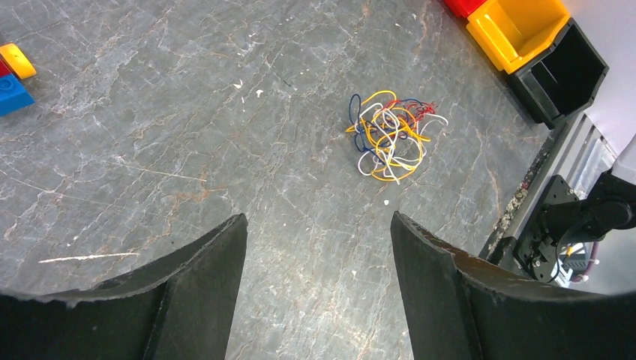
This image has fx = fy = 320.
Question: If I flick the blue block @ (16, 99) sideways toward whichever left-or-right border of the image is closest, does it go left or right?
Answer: left

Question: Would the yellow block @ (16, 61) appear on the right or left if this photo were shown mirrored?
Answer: right

